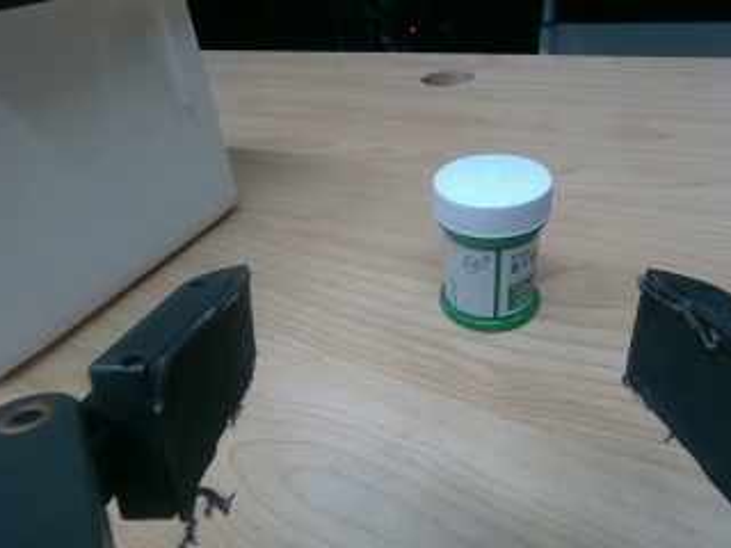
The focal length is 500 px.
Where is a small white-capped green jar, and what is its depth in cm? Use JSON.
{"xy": [492, 188], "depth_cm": 16.4}
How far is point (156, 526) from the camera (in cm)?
12.7
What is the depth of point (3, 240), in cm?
17.7
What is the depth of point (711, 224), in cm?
22.8
